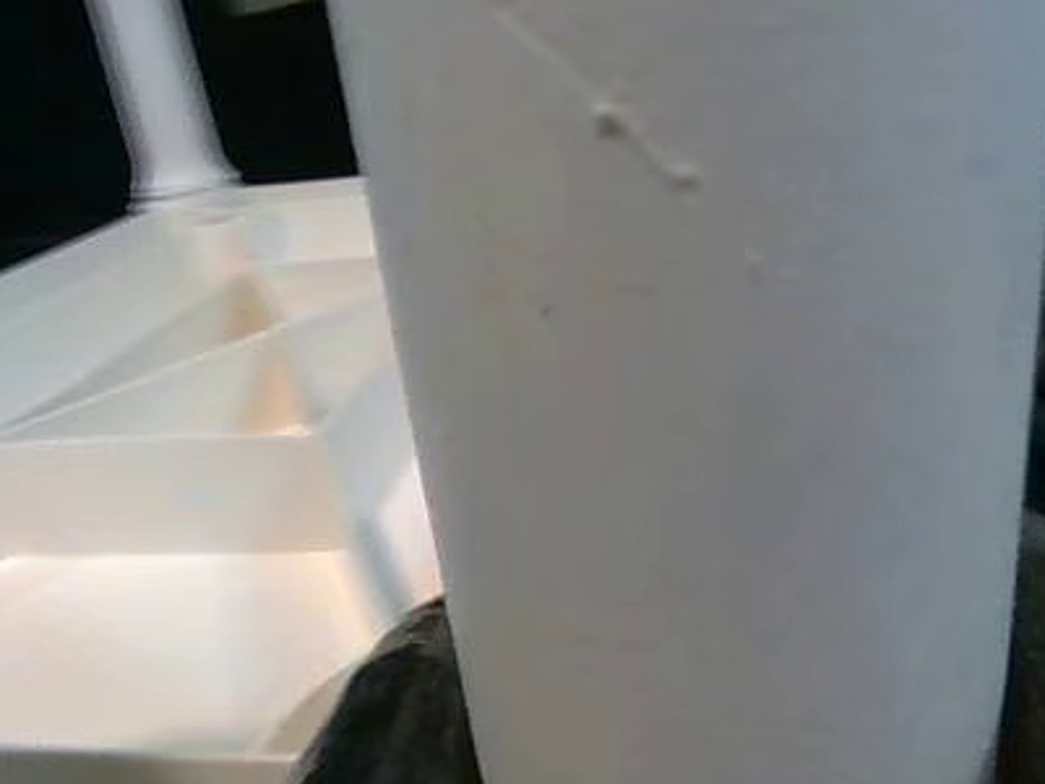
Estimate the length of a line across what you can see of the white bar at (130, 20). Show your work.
Actual span ≈ 4.2 cm
Edge pixels: (95, 29), (179, 8)
Span in the image = √((179 − 95)² + (29 − 8)²) = 87 px
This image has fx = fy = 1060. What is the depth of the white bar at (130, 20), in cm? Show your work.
Distance = focal length × actual span / span in the image = 1060 × 4.2 / 87 = 51.2 cm
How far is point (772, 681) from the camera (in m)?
0.06
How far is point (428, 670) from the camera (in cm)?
7.0
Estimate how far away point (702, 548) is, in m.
0.06
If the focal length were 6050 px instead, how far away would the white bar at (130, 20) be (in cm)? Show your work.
Distance = focal length × actual span / span in the image = 6050 × 4.2 / 87 = 292.1 cm
